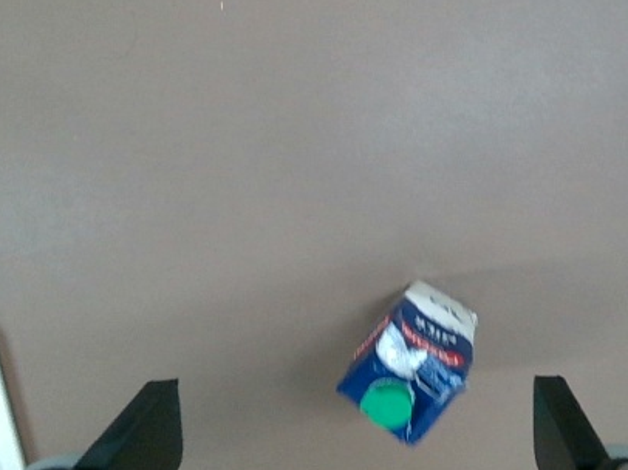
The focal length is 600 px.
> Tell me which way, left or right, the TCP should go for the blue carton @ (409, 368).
right
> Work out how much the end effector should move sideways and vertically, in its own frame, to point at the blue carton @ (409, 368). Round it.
2 centimetres right, 10 centimetres down
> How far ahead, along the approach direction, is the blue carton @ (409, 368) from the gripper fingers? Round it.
approximately 23 centimetres
